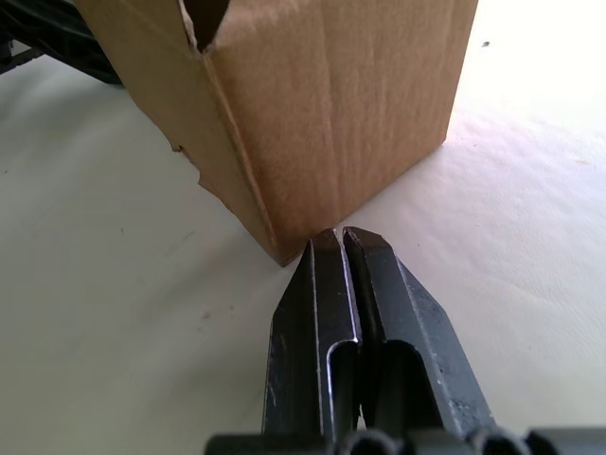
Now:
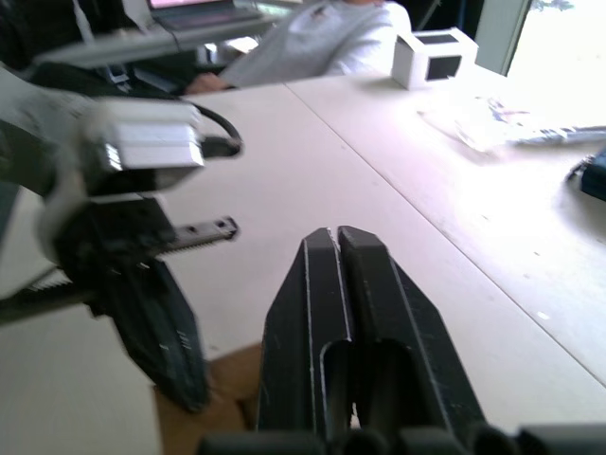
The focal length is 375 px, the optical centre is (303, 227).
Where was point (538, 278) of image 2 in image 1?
out of view
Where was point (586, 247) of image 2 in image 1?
out of view
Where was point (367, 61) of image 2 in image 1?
out of view
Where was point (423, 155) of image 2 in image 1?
out of view
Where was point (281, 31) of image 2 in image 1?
out of view
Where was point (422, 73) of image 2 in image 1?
out of view
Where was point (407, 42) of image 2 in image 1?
out of view
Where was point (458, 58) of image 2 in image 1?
out of view
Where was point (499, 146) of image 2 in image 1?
out of view
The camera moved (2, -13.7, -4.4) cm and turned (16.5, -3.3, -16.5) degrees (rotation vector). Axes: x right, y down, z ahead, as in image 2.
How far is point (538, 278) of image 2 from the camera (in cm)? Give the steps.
In image 1: out of view, so can't triangulate
Estimated depth: about 30.1 cm
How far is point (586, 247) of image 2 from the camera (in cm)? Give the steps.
In image 1: out of view, so can't triangulate
Estimated depth: about 33.3 cm
